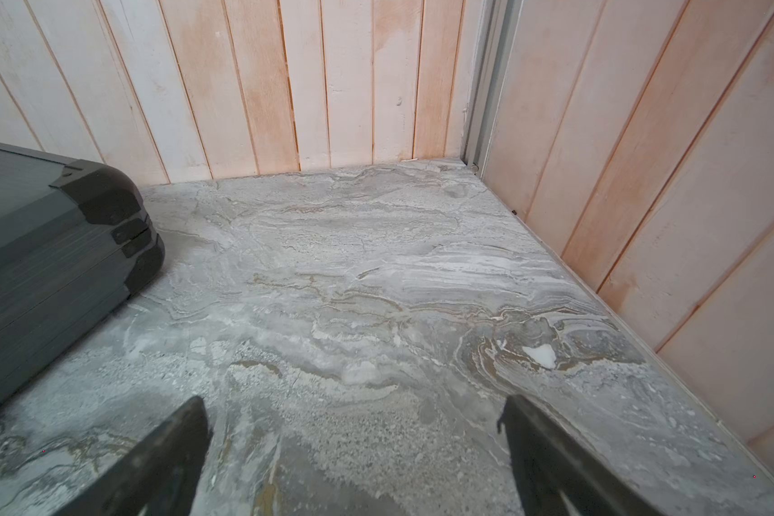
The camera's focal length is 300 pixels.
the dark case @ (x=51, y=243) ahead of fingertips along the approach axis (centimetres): 11.4
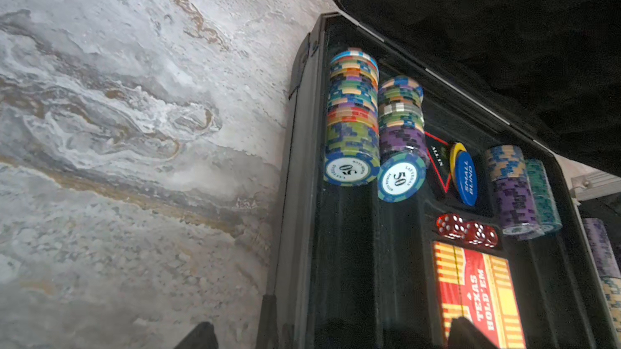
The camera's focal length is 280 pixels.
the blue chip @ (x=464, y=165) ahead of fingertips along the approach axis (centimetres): 15.5
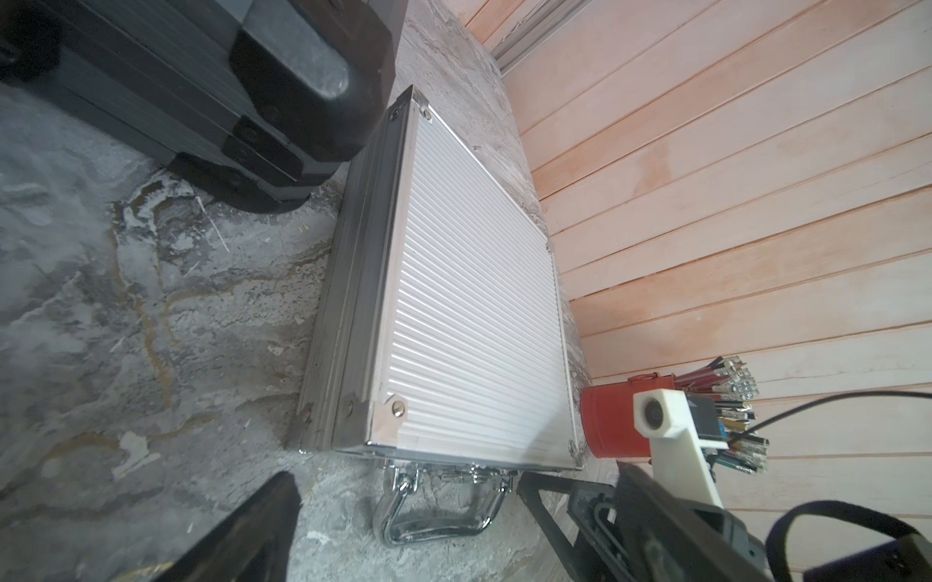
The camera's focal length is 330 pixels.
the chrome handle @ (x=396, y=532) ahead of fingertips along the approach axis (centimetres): 4.6
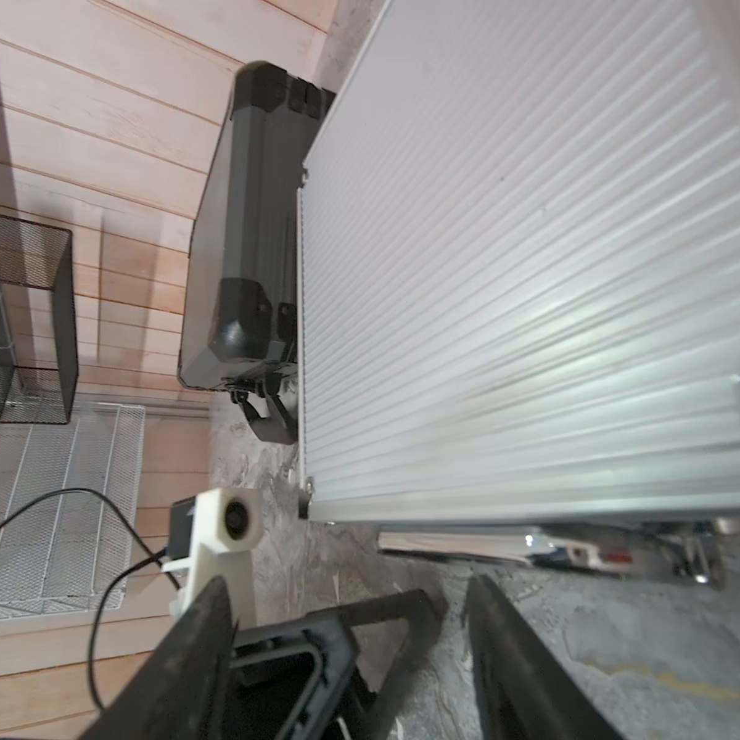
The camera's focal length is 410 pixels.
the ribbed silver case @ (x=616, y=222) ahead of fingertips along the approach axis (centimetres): 2.4
